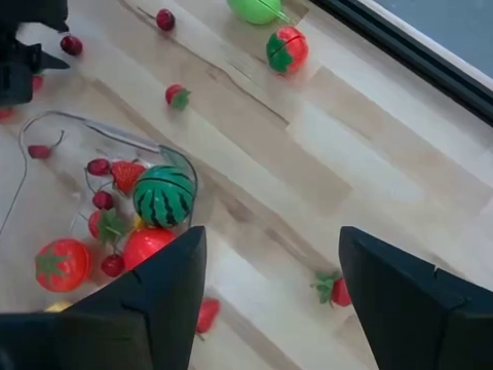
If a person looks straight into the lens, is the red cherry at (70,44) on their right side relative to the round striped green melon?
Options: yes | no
yes
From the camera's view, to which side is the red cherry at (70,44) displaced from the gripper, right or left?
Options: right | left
left
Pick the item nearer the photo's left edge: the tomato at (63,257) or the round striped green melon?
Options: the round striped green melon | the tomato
the tomato
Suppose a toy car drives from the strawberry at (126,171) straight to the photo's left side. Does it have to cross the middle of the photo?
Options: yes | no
no
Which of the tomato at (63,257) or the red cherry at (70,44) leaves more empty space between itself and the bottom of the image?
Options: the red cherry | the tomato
the red cherry
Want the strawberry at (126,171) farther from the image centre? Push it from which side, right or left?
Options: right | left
right
